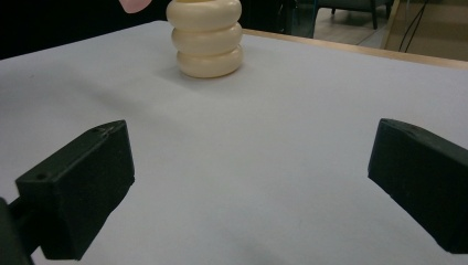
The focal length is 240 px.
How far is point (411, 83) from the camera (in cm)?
29.6
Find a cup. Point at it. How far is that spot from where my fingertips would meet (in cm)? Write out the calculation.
Where the fingertips would meet: at (252, 146), depth ≈ 11.2 cm
Cup: at (206, 39), depth ≈ 31.3 cm
Ahead = object depth − fingertip depth = 31.3 − 11.2 = 20.1 cm
Right of the fingertips ≈ -4.4 cm
Down from the fingertips ≈ -12.8 cm
Distance = √(ahead² + right² + down²) = √(20.1² + (-4.4)² + (-12.8)²) = 24.2 cm
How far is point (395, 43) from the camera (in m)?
1.330
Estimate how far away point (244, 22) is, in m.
1.449
